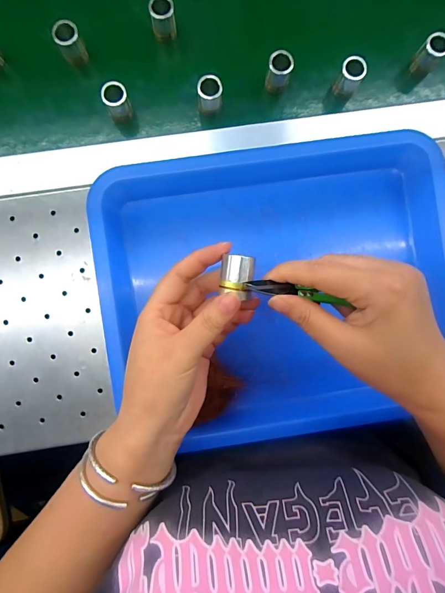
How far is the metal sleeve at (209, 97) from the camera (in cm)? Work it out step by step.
Edge pixels: (209, 74), (209, 115)
Real size ≈ 3.9 cm
Size in pixels = 115 - 74 = 41 px
Focal length ≈ 330 px
Depth = focal length * real size / size in pixels = 330 * 3.9 / 41 = 31.4 cm
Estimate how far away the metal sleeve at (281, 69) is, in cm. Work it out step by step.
Edge pixels: (284, 49), (275, 94)
Real size ≈ 4.4 cm
Size in pixels = sqrt((284 - 275)^2 + (94 - 49)^2) = 46 px
Depth = focal length * real size / size in pixels = 330 * 4.4 / 46 = 31.6 cm
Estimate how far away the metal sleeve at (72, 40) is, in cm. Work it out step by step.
Edge pixels: (59, 19), (79, 66)
Real size ≈ 4.9 cm
Size in pixels = sqrt((79 - 59)^2 + (66 - 19)^2) = 51 px
Depth = focal length * real size / size in pixels = 330 * 4.9 / 51 = 31.7 cm
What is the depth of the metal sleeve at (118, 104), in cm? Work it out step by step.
Edge pixels: (109, 81), (123, 123)
Real size ≈ 4.2 cm
Size in pixels = sqrt((123 - 109)^2 + (123 - 81)^2) = 44 px
Depth = focal length * real size / size in pixels = 330 * 4.2 / 44 = 31.5 cm
